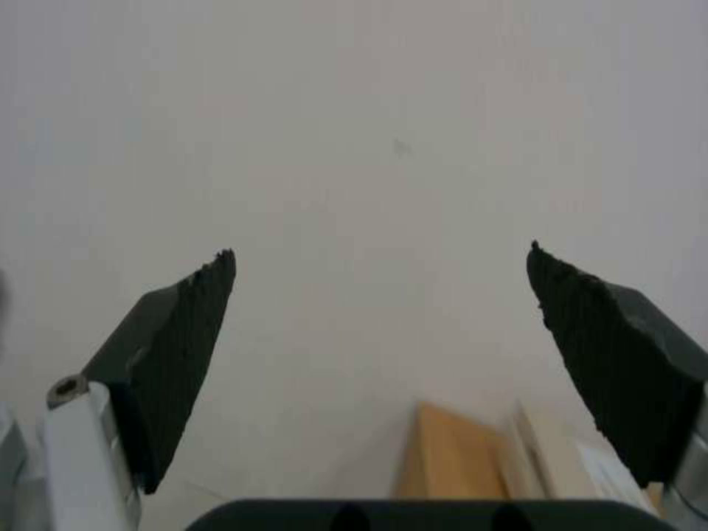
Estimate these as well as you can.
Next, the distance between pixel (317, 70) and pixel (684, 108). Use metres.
0.458
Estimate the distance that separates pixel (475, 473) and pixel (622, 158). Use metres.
0.359
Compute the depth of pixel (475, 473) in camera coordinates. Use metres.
0.450
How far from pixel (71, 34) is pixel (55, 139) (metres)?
0.111
